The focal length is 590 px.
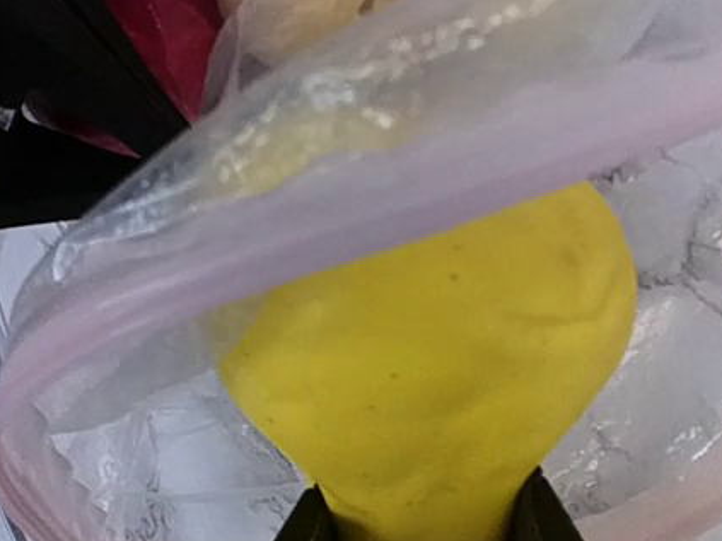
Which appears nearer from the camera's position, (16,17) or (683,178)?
(16,17)

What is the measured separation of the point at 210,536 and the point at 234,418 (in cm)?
4.1

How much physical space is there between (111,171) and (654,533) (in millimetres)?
174

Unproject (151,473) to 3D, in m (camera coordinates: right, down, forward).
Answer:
(-0.071, 0.069, 0.183)

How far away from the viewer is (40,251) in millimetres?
216

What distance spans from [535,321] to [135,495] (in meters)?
0.166

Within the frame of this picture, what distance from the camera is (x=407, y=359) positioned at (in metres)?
0.070

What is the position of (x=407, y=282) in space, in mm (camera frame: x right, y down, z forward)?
(6, 1, 71)

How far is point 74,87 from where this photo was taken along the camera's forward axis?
0.112 m

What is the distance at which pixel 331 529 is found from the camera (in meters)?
0.090

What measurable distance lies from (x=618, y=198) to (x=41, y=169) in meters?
0.157

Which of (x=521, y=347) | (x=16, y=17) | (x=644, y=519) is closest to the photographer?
(x=521, y=347)

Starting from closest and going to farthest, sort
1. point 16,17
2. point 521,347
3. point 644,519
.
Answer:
1. point 521,347
2. point 16,17
3. point 644,519

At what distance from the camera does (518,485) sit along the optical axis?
0.083 metres

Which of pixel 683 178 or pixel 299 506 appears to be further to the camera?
pixel 683 178

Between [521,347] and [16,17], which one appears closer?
[521,347]

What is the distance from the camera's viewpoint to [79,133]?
0.472 feet

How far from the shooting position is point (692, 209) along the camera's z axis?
0.483 ft

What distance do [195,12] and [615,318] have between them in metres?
0.128

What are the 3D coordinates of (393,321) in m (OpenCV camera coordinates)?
(0.004, 0.006, 0.071)

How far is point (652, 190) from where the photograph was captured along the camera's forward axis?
0.152 metres

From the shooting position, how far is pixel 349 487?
3.05 inches

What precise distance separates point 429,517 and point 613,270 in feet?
0.144
